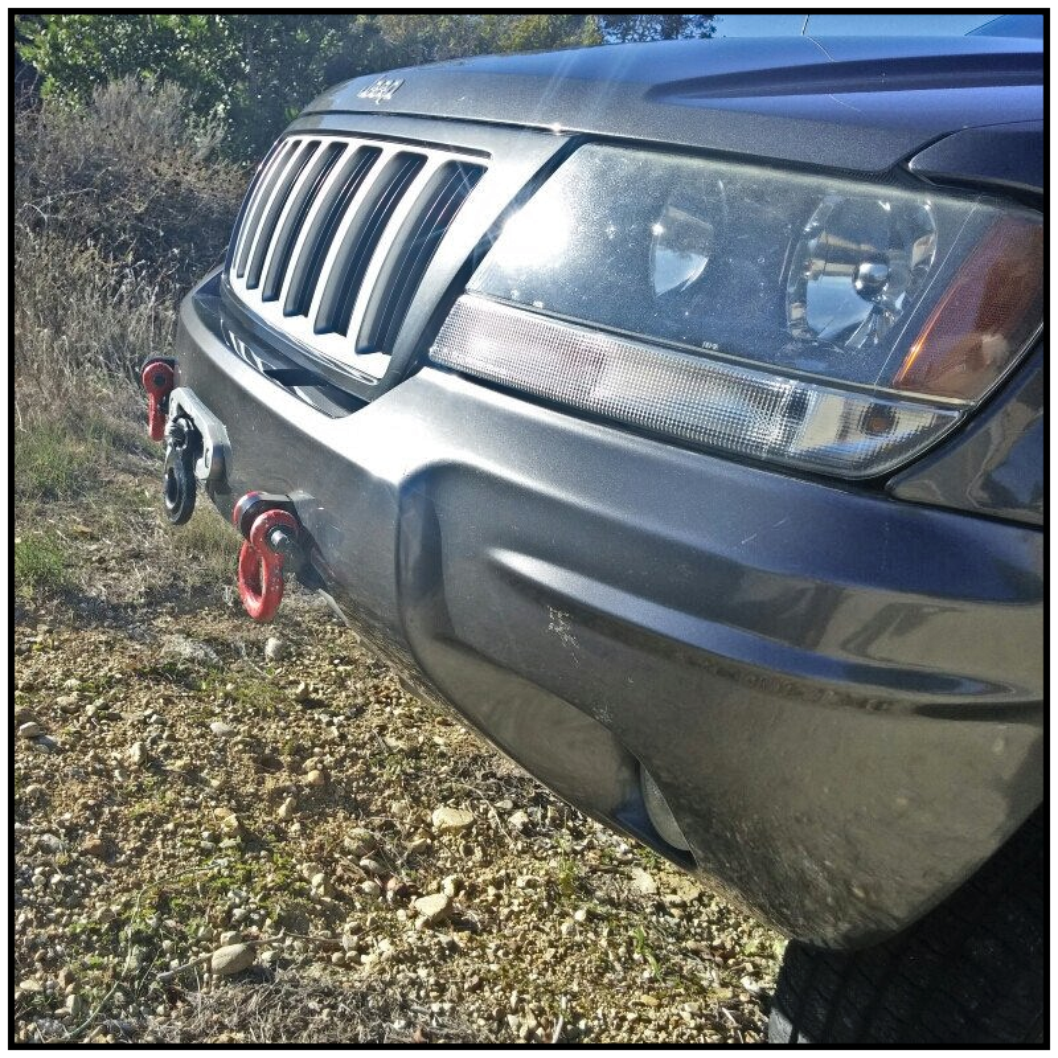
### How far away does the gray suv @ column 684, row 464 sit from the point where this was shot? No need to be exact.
1.27 m

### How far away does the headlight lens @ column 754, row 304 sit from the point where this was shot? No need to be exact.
1.28 m

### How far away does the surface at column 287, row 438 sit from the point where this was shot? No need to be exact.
1.64 m

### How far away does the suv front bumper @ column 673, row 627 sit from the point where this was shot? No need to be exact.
1.26 m

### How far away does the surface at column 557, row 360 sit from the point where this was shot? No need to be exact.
1.37 m

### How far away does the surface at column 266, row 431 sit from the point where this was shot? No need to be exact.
1.70 m

